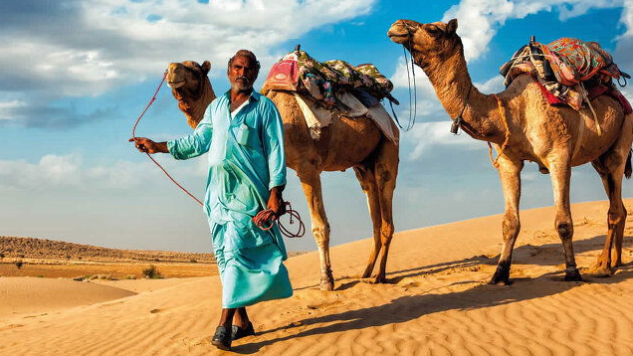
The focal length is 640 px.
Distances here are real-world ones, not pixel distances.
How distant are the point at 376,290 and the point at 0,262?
43.0 m

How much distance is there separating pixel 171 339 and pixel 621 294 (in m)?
5.99

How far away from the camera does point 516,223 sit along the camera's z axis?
9461 millimetres

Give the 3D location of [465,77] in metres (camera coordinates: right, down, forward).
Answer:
(2.06, -1.41, 9.06)

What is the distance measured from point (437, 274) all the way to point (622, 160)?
3.58 meters

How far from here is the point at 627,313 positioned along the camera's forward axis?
7986mm

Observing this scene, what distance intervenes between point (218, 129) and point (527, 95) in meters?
5.35

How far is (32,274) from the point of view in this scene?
34.0 meters

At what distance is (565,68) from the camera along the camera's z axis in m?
9.48

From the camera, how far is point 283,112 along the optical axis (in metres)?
8.96

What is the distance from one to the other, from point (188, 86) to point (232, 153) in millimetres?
2788

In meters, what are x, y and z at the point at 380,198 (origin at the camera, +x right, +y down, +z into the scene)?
(1.02, 0.32, 10.36)

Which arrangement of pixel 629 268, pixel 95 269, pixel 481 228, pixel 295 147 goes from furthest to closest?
1. pixel 95 269
2. pixel 481 228
3. pixel 629 268
4. pixel 295 147

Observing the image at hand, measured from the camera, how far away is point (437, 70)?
8896 mm

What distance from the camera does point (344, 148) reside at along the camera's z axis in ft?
32.1

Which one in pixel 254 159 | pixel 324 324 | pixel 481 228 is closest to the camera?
pixel 254 159

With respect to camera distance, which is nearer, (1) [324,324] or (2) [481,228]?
(1) [324,324]

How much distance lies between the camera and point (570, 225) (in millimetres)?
9382

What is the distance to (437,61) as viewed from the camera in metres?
8.85

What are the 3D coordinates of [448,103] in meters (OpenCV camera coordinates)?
(1.82, -1.03, 9.02)

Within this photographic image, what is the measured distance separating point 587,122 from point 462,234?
10.3m

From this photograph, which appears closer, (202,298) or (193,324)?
(193,324)

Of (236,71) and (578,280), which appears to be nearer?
(236,71)
